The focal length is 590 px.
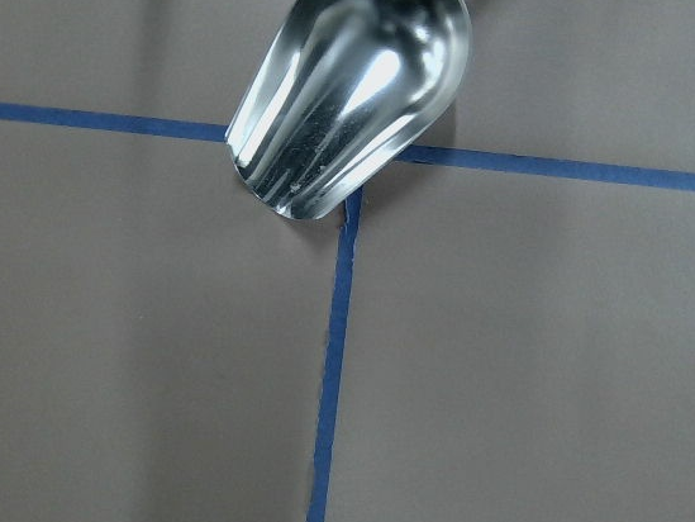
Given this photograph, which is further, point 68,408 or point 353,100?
point 68,408

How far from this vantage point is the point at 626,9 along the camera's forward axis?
13.00 inches

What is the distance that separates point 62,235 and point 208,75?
0.126 metres

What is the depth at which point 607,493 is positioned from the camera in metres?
0.321

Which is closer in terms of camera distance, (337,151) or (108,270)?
(337,151)

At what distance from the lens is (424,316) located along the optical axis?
0.328 metres

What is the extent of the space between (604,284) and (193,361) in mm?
233

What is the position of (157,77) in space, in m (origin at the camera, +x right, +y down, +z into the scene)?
(-0.112, -0.108, 0.339)

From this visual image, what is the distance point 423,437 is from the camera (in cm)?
32.6

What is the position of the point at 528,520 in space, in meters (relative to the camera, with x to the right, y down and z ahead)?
(0.098, 0.140, 0.322)

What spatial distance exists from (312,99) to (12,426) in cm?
25.2

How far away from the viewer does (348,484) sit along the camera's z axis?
32.6 cm

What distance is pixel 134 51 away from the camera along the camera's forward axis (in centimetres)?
34.1

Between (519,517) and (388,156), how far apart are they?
8.15 inches

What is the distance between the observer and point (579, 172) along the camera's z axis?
327 millimetres

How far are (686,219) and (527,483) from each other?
169mm

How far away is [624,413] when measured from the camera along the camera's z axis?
0.322 meters

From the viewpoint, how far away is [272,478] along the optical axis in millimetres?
328

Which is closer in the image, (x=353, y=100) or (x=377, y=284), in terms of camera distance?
(x=353, y=100)

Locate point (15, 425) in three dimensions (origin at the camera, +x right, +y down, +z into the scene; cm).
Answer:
(-19.0, 9.4, 33.4)

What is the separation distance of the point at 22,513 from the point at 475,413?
26.2cm
